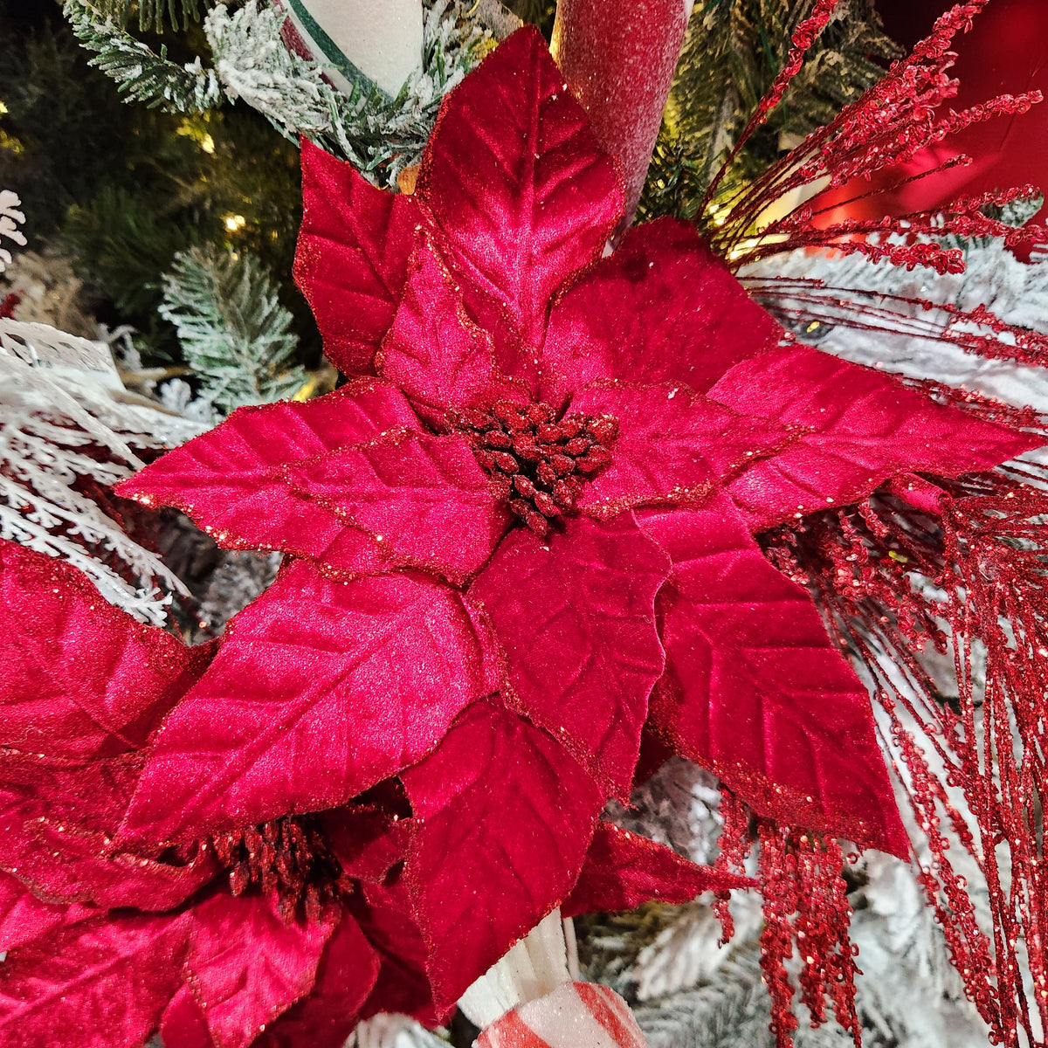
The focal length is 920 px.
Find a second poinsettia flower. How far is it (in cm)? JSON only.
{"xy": [531, 529], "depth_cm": 25.4}
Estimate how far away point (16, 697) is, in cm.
25.3
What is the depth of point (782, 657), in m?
0.245
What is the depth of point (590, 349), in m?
0.276
